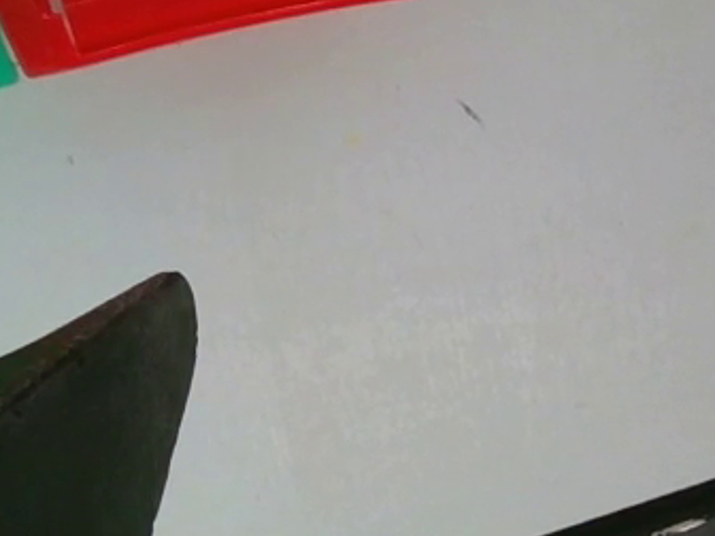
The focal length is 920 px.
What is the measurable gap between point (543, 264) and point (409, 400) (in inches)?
2.75

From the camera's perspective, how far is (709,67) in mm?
334

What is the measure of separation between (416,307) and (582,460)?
0.10 meters

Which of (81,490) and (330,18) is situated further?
(330,18)

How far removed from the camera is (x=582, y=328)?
1.136 feet

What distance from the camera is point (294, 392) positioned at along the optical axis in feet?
1.07

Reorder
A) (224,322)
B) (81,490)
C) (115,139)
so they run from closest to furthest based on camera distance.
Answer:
(81,490) → (115,139) → (224,322)

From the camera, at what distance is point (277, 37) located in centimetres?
29.9

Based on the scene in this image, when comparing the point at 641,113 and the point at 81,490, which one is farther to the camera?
the point at 641,113

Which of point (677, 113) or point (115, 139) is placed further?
point (677, 113)

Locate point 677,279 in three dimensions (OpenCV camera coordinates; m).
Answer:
(0.127, 0.005, 0.351)

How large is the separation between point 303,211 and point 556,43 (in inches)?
4.28

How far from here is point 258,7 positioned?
0.26 metres

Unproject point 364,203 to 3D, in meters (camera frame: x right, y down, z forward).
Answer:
(0.003, -0.023, 0.317)

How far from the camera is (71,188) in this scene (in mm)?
296

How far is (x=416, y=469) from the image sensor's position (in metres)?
0.34

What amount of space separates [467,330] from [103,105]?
0.482 ft

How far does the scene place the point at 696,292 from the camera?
13.95 inches

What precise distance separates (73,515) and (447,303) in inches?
9.08

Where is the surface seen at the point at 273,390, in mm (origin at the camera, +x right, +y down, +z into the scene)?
(-28, 41, 326)

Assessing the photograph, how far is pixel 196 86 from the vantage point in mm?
297

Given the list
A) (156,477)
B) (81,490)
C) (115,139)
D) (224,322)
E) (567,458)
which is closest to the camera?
(81,490)
